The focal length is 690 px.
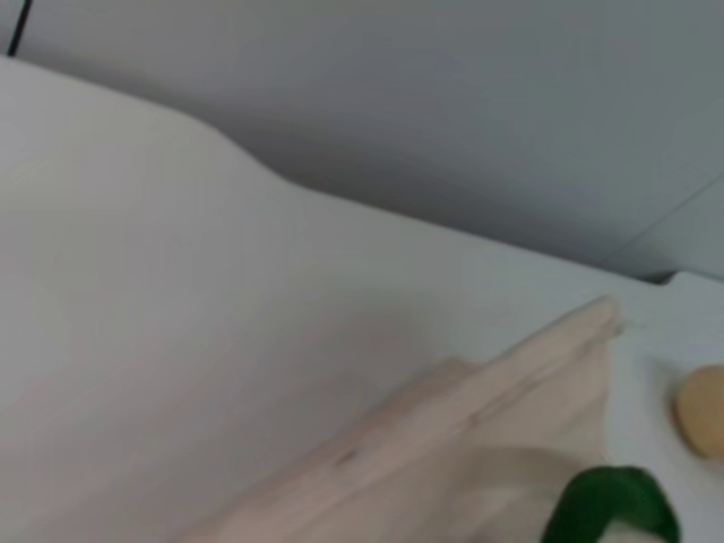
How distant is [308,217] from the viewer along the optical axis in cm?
33.9

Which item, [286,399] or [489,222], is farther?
[489,222]

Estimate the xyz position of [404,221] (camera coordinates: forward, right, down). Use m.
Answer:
(0.378, 0.027, -0.029)

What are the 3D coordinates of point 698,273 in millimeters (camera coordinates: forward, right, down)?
(562, 277, -1)

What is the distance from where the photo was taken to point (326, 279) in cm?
32.4

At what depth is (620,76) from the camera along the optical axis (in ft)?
1.193

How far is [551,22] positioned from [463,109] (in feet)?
0.197

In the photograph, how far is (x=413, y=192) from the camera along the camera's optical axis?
41.2 cm

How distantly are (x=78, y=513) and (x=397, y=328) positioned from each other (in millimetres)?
167

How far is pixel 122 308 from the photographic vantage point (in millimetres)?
259

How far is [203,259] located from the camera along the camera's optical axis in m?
0.291

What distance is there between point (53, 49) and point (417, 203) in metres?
0.215

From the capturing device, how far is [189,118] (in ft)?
1.076

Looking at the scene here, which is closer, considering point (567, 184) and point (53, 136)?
point (53, 136)

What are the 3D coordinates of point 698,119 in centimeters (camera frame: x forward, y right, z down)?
(40.4, 20.0, -9.0)

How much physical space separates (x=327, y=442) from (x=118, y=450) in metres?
0.084

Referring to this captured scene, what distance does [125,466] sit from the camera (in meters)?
0.229

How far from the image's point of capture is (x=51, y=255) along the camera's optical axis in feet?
0.833

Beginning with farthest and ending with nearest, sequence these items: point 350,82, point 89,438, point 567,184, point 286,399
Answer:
point 567,184
point 350,82
point 286,399
point 89,438

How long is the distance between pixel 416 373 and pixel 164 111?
0.170 m

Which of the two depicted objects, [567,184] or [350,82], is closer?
[350,82]

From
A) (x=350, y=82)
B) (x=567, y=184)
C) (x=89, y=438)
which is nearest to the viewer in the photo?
(x=89, y=438)
